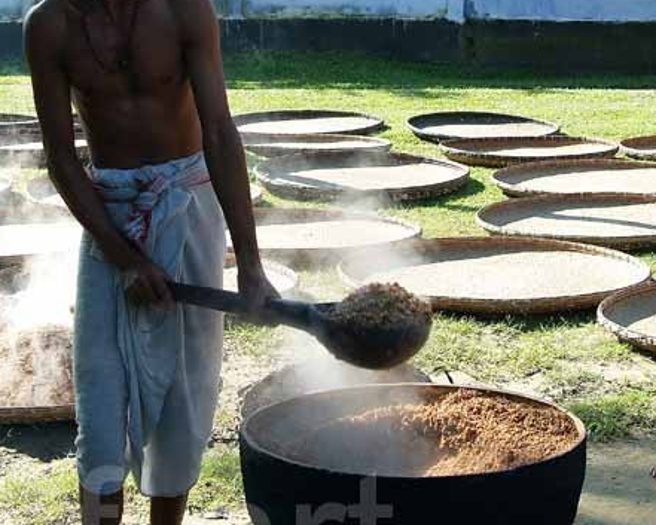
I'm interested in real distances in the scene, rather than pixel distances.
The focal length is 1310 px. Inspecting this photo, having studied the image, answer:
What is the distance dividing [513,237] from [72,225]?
8.32 feet

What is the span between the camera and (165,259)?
2945 millimetres

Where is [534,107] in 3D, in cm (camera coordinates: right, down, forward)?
(203, -152, 1274)

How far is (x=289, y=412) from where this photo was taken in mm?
3089

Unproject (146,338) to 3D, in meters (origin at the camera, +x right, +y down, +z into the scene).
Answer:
(-0.40, 0.17, 2.93)

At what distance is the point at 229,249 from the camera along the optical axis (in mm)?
6709

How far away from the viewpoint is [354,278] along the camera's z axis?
246 inches

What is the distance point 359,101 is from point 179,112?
10.3 meters

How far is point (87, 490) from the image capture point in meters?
2.96

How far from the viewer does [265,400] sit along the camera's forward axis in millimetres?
4368

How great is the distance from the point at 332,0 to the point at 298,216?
31.4ft

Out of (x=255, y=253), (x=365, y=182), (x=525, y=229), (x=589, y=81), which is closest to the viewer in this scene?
(x=255, y=253)

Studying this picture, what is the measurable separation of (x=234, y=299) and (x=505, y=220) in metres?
5.11

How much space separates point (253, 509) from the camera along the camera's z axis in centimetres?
277

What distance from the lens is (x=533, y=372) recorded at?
5039 mm

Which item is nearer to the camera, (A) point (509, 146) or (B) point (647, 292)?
(B) point (647, 292)

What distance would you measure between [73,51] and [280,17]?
1421cm

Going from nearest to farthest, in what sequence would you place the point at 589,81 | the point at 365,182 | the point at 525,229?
1. the point at 525,229
2. the point at 365,182
3. the point at 589,81

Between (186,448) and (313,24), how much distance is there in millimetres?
14325

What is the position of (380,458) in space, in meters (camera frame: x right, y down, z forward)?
(0.12, 0.45, 3.03)

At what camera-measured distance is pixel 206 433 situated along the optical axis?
10.1 feet

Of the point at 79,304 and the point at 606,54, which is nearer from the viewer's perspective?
the point at 79,304

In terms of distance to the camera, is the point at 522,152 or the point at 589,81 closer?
the point at 522,152
